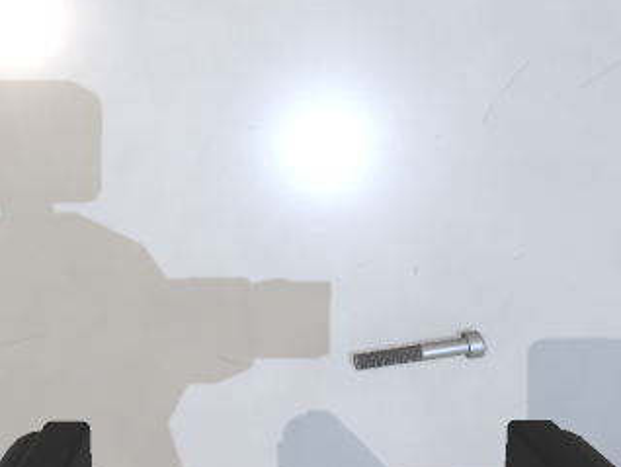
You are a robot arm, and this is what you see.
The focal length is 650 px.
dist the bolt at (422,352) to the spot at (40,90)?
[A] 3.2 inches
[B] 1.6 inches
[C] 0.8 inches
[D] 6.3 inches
[D]

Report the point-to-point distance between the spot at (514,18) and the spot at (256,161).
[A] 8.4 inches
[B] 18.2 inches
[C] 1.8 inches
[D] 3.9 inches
[D]

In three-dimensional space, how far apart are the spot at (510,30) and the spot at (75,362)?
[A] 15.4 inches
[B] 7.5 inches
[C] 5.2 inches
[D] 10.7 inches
[B]

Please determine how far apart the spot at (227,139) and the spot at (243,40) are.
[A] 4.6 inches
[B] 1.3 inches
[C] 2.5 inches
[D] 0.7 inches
[B]

